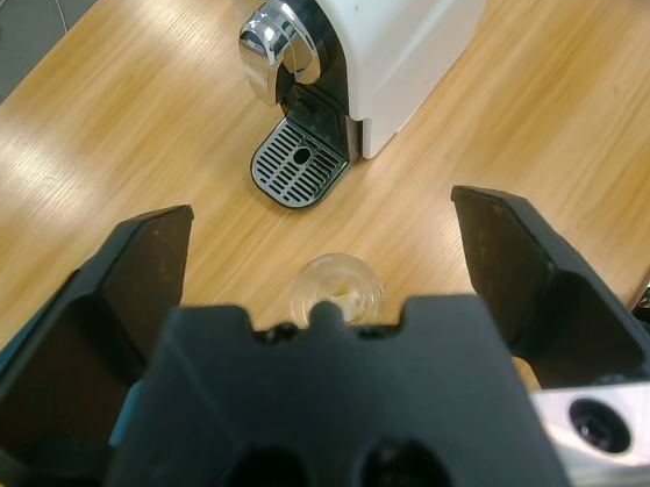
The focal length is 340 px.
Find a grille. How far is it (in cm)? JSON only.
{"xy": [297, 167], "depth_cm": 34.5}
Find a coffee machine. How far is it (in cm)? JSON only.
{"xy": [356, 16], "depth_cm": 17.0}
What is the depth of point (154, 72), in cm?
41.3
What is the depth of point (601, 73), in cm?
35.8
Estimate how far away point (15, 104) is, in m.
0.42
